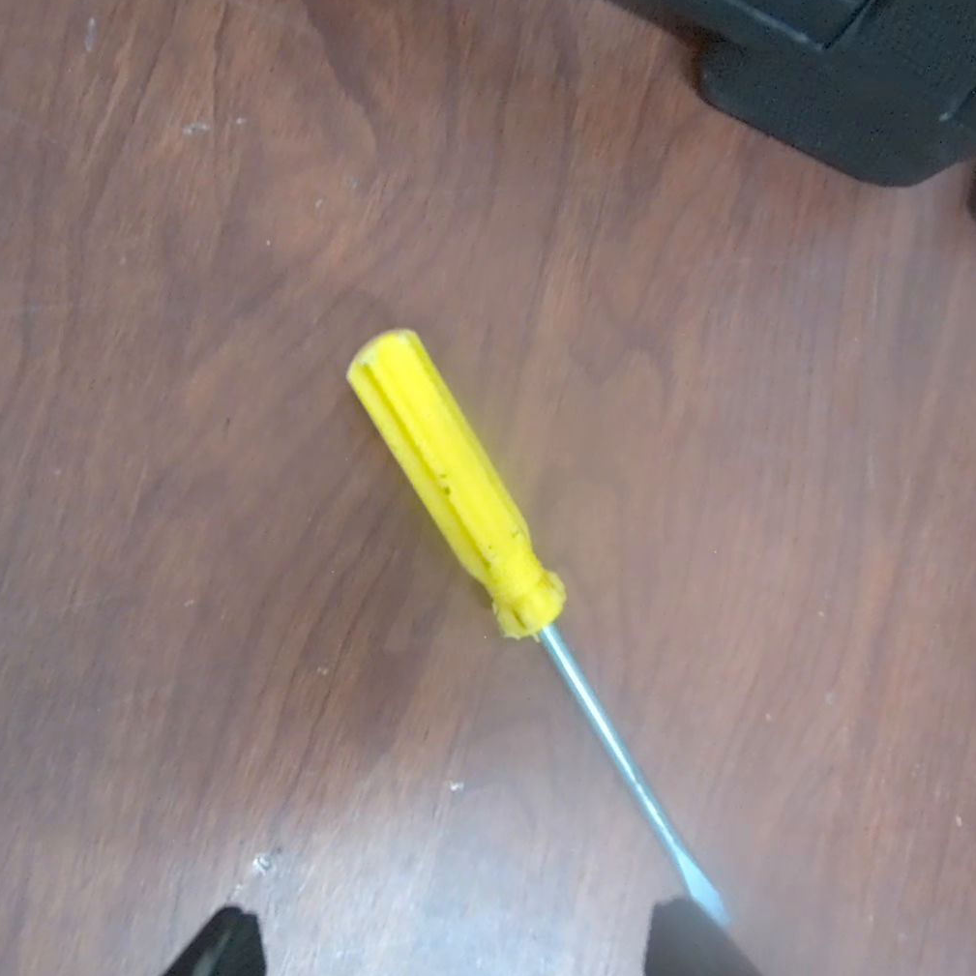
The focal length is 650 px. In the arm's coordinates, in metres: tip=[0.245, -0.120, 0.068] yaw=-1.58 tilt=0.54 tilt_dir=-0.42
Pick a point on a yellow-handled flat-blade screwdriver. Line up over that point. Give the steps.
Yellow-handled flat-blade screwdriver: at (493, 551)
Going straight down, the gripper lands at: (403, 785)
Error right in the picture ~ 0.018 m
Error up in the picture ~ 0.051 m
Picture right, in the arm's axes = (cos(yaw), sin(yaw)) = (cos(-1.58), sin(-1.58)) = (-0.009, -1.000)
Picture up, in the arm's axes = (-sin(yaw), cos(yaw)) = (1.000, -0.009)
Move = error right * picture right + error up * picture up = 0.018 * (-0.009, -1.000) + 0.051 * (1.000, -0.009) = (0.051, -0.018) m
New position = tip + move = (0.245, -0.120) + (0.051, -0.018) = (0.296, -0.138) m
Distance to move = sqrt(0.051**2 + (-0.018)**2) = 0.054 m
Already lined up (within 0.02 m)? 0.054 >= 0.02, so no
